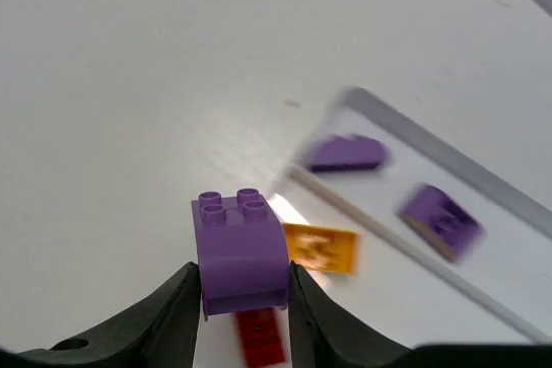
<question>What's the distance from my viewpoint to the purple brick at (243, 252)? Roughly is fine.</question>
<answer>14 cm.</answer>
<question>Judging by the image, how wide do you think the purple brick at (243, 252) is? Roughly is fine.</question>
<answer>3 cm.</answer>
